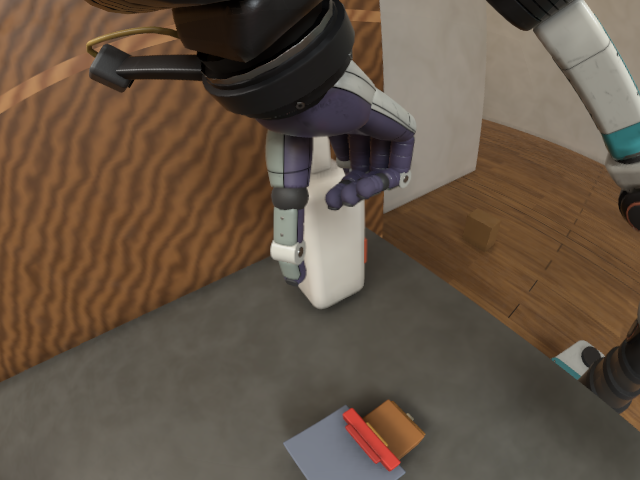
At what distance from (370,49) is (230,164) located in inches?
13.88

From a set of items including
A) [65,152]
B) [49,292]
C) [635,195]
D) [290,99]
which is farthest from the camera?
[49,292]

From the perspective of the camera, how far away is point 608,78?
16.3cm

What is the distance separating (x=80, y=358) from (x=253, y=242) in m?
0.42

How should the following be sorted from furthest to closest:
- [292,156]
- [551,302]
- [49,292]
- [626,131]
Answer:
[551,302] > [49,292] > [626,131] > [292,156]

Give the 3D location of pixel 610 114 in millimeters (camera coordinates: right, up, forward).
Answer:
(322, 139, 191)

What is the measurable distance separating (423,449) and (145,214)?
0.52 m

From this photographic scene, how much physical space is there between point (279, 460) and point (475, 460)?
0.778 ft

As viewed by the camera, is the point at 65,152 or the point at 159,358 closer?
the point at 65,152

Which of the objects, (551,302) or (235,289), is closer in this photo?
(235,289)

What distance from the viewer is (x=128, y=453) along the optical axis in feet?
0.89

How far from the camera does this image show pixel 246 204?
514 mm

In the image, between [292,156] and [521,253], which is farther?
[521,253]

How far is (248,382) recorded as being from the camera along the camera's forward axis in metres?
0.38

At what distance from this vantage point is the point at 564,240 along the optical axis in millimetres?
1578

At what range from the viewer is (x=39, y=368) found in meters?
0.36

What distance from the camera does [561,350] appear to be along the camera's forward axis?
981 mm

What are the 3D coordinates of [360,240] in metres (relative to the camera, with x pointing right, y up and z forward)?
(0.059, -0.001, 0.425)

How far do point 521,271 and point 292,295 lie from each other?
1521mm

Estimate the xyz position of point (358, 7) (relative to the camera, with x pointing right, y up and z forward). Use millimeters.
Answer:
(72, 435, 429)

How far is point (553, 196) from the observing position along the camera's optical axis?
6.730ft

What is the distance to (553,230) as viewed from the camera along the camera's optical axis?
1.68 metres

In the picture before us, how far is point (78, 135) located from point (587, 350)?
5.030 feet
